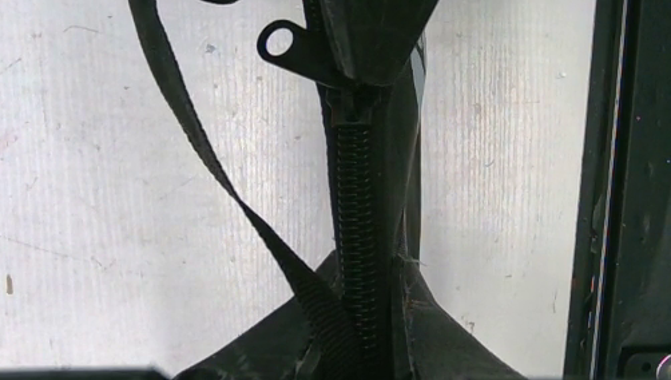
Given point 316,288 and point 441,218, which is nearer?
point 316,288

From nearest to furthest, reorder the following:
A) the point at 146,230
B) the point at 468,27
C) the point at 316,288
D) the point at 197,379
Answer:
the point at 197,379 → the point at 316,288 → the point at 468,27 → the point at 146,230

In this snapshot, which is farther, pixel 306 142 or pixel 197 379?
pixel 306 142

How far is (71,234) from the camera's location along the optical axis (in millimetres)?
355

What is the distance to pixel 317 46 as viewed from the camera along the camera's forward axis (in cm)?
11.8

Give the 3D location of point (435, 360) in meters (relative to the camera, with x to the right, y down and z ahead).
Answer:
(0.014, 0.024, 0.080)

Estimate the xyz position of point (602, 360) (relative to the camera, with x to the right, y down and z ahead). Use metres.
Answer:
(0.180, 0.115, 0.370)

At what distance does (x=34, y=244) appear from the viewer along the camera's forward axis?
1.168 feet

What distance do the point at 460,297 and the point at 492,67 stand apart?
144 millimetres

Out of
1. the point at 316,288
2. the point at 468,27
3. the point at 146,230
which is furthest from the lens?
the point at 146,230

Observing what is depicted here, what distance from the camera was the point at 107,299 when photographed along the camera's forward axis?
1.189 feet

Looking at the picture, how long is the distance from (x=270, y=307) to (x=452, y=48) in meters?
0.191

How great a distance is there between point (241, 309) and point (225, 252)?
0.125ft

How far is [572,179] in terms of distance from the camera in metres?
0.347

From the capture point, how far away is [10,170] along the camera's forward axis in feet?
1.141

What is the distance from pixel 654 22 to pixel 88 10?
32.4 cm

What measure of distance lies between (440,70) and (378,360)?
0.834ft

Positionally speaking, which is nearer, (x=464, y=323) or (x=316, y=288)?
(x=316, y=288)

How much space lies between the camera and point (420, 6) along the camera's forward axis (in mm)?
98

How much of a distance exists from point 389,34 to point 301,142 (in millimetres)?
244

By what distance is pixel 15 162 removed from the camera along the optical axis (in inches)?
13.65

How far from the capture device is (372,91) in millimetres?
117

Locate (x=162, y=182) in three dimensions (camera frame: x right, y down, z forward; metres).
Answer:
(-0.100, -0.004, 0.348)
